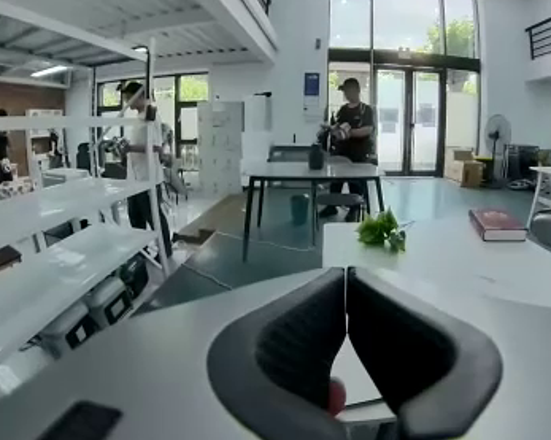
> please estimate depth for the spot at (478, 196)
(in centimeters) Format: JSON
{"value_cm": 310.9}
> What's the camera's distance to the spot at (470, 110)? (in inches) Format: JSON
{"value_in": 146.0}
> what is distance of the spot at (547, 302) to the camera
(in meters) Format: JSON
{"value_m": 0.337}
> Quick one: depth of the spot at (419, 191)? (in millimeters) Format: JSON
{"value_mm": 3731}
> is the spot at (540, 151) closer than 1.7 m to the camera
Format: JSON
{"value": false}
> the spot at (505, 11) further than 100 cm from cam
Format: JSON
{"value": true}
